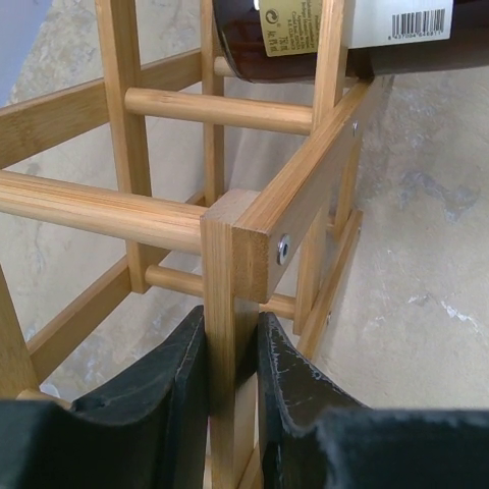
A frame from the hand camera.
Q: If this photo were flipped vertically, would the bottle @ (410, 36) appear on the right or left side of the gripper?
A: Right.
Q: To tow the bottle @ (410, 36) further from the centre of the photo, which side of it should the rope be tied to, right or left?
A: Right.
